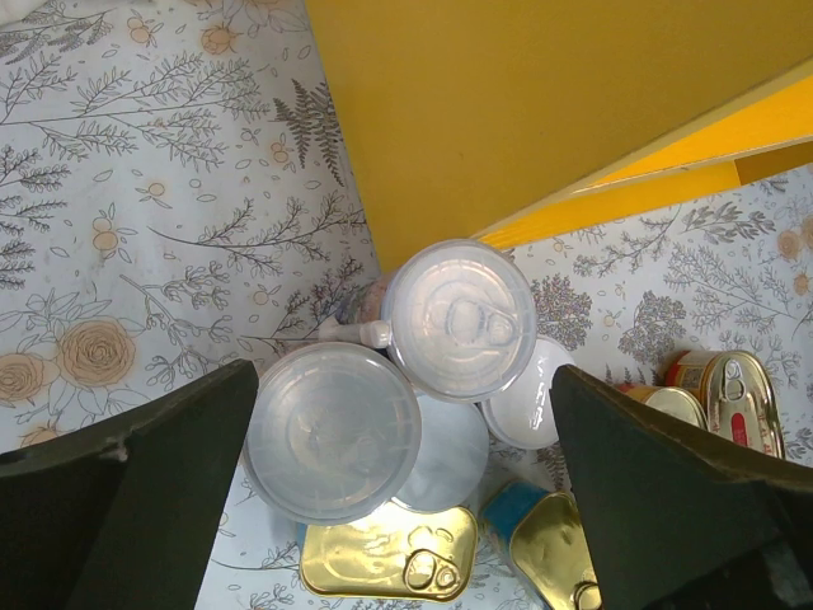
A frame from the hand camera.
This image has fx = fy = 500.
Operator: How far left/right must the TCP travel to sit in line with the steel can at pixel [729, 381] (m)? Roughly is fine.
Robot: Right: 0.24 m.
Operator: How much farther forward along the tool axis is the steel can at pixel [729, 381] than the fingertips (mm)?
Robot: Approx. 107 mm.
